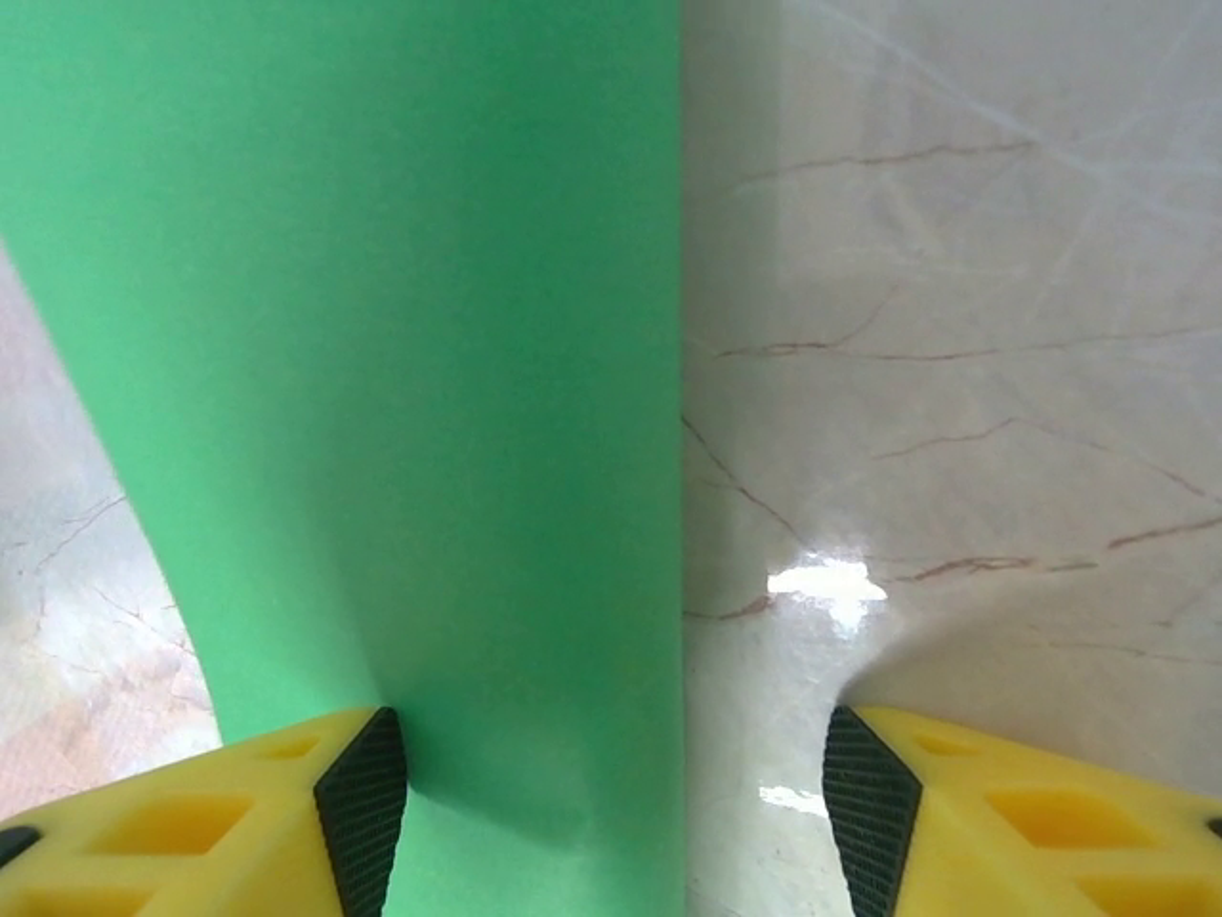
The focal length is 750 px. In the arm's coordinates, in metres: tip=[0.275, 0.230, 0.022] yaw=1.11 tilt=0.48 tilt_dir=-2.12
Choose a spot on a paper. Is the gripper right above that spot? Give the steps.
Paper: pixel (382, 344)
Where the gripper would land: (643, 701)
Gap right in the image ≈ -0.034 m
Gap up in the image ≈ 0.046 m
Image right, in the arm's axes = (cos(yaw), sin(yaw)) = (cos(1.11), sin(1.11)) = (0.445, 0.896)
Image up, in the arm's axes = (-sin(yaw), cos(yaw)) = (-0.896, 0.445)
Move = gap right · image right + gap up · image up = -0.034 · (0.445, 0.896) + 0.046 · (-0.896, 0.445) = (-0.056, -0.010) m
New position = tip + move = (0.275, 0.230) + (-0.056, -0.010) = (0.219, 0.220) m
Distance to move = √((-0.056)² + (-0.010)²) = 0.057 m
Lined up (within 0.02 m)? 0.057 ≥ 0.02, so no
